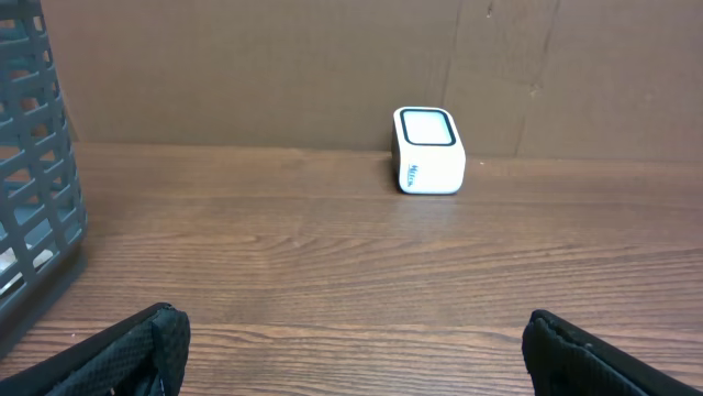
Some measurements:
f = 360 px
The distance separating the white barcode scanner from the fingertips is 15.9 inches.
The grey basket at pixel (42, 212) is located 11.4 inches from the end effector's fingertips.
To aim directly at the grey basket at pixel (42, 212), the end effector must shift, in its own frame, down.
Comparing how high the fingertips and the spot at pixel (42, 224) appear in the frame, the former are lower.
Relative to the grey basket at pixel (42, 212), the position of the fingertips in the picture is lower.
